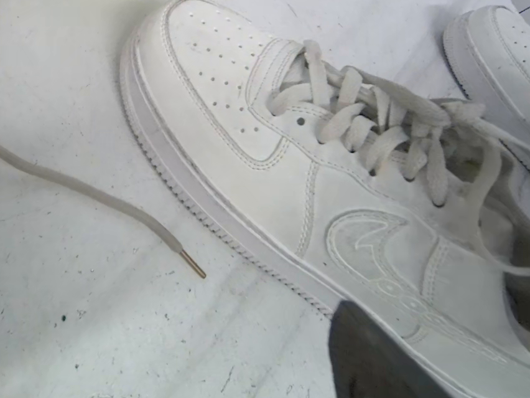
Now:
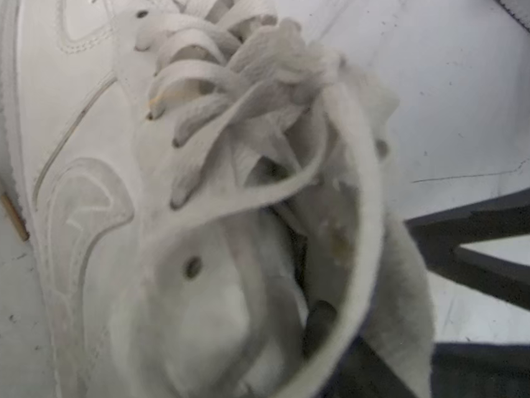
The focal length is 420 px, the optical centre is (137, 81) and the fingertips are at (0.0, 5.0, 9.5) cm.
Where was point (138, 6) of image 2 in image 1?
[294, 115]
